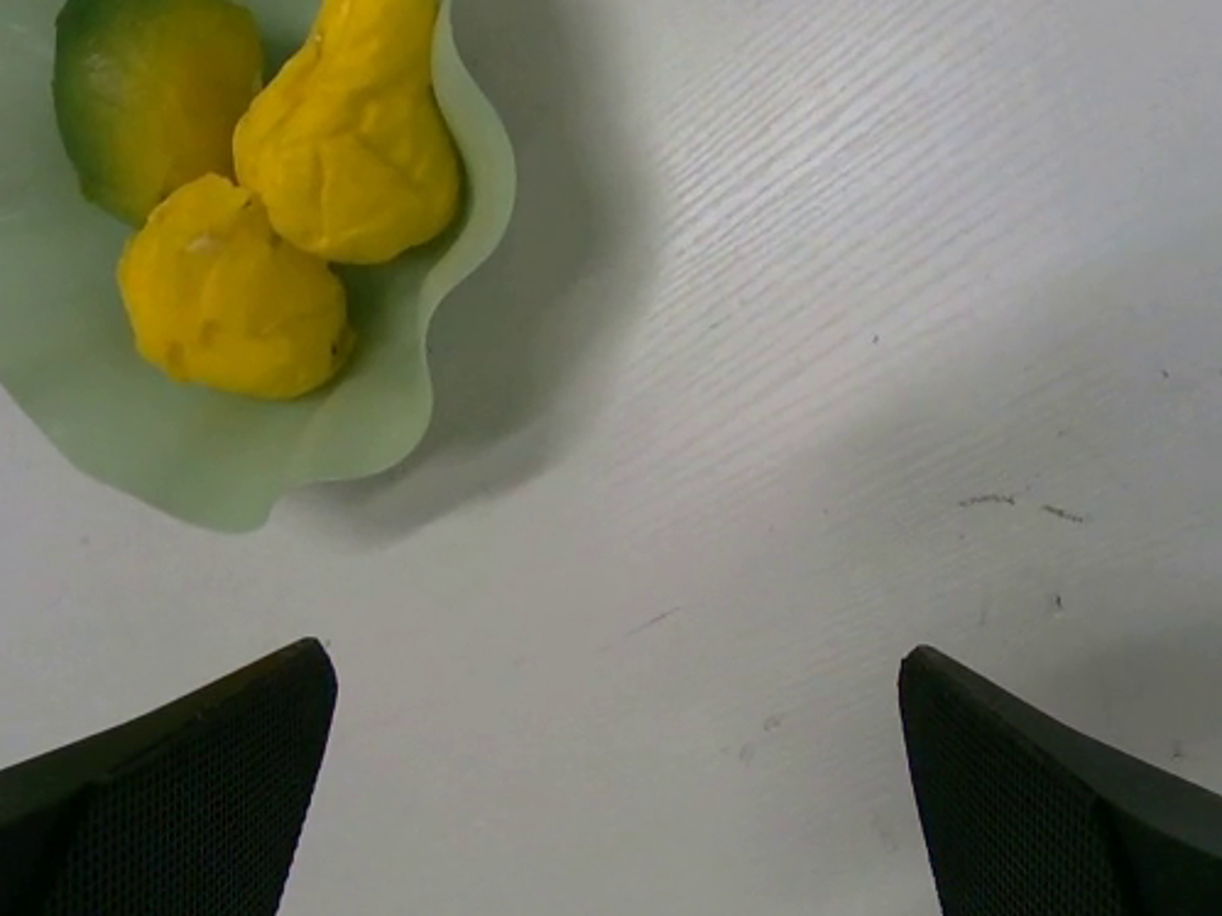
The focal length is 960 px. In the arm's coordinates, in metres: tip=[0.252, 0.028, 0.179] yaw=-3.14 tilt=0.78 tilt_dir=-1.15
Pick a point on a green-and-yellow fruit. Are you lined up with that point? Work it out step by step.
Green-and-yellow fruit: at (155, 55)
Going straight down, the gripper lands at: (835, 513)
Gap right in the image ≈ -0.206 m
Gap up in the image ≈ 0.139 m
Image right, in the arm's axes = (cos(yaw), sin(yaw)) = (cos(-3.14), sin(-3.14)) = (-1.000, -0.002)
Image up, in the arm's axes = (-sin(yaw), cos(yaw)) = (0.002, -1.000)
Move = gap right × image right + gap up × image up = -0.206 × (-1.000, -0.002) + 0.139 × (0.002, -1.000) = (0.206, -0.139) m
Goal = tip + move = (0.252, 0.028) + (0.206, -0.139) = (0.458, -0.111) m
Distance to move = √(0.206² + (-0.139)²) = 0.249 m
Lined up (within 0.02 m)? 0.249 ≥ 0.02, so no
